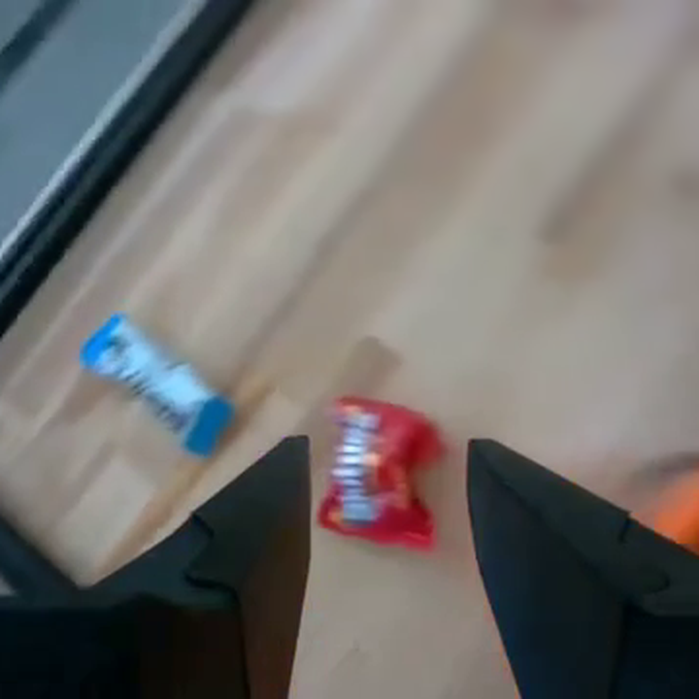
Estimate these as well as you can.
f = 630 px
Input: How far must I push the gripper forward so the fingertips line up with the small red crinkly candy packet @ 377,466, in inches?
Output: 6.7 inches
